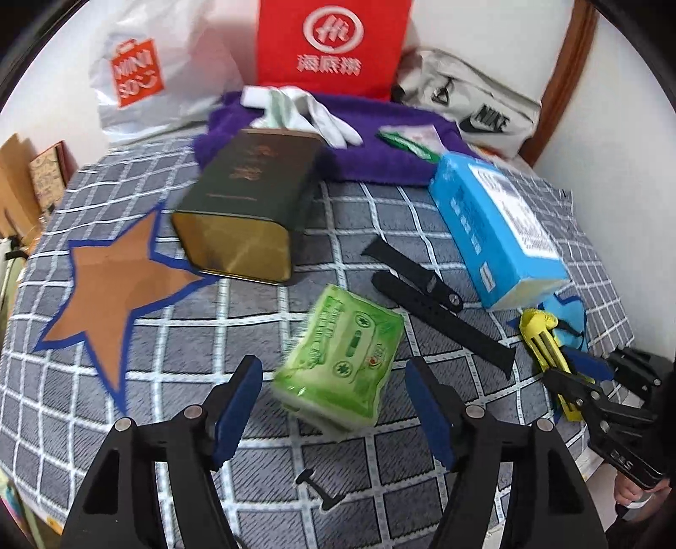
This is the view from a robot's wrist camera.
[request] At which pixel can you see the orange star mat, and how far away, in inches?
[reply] (110, 292), 6.0 in
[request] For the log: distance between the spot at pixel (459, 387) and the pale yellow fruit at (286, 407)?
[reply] I don't see any pale yellow fruit in this image.
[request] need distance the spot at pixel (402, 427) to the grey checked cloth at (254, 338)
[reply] roughly 4.2 in
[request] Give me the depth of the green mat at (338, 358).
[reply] The camera can't see the green mat from here.
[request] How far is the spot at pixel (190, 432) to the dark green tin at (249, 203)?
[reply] roughly 4.5 in
